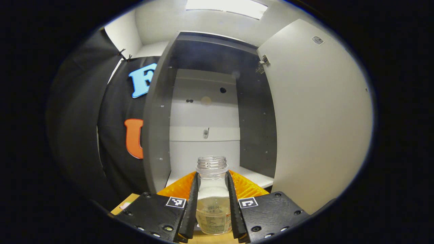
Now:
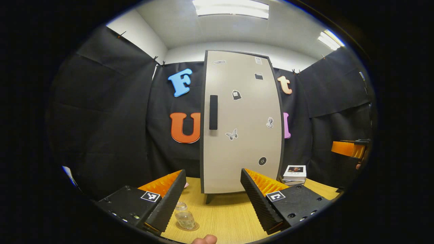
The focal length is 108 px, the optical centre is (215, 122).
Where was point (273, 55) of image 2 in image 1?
hidden
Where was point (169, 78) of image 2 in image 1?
[130, 74]
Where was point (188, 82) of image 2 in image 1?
[150, 79]
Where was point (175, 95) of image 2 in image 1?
[134, 95]
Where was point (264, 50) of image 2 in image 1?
hidden
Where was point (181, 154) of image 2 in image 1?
[141, 172]
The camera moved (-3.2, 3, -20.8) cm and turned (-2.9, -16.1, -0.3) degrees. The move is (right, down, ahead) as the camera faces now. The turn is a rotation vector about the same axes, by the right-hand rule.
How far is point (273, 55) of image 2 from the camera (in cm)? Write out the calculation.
Same point in image 1: hidden, so can't triangulate
Estimated depth ≈ 128.3 cm
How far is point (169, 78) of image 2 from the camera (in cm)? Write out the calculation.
Same point in image 1: (130, 74)
Lens distortion: too large to triangulate
Estimated depth ≈ 94.5 cm
